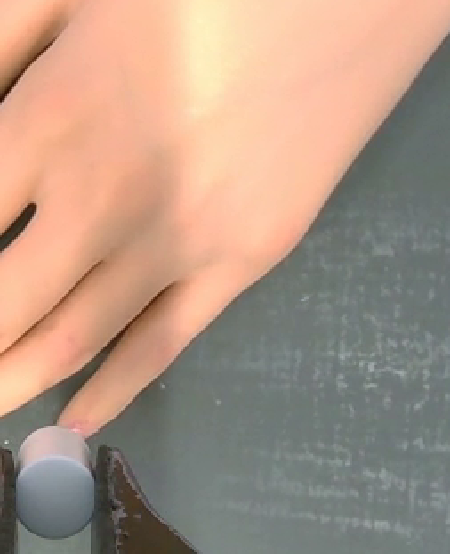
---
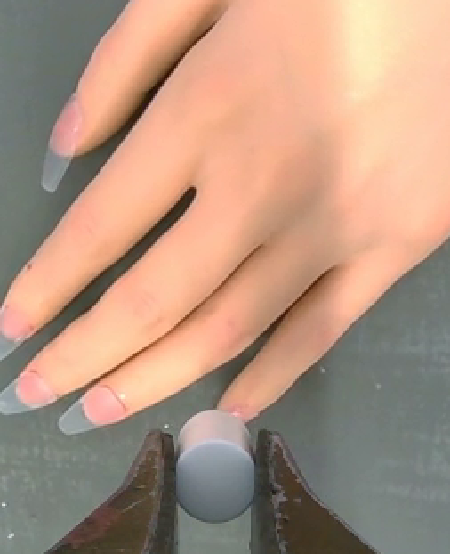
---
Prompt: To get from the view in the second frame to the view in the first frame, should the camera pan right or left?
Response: right

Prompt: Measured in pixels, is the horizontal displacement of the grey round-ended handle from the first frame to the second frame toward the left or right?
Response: right

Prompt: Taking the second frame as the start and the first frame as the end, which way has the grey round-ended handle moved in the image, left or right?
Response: left

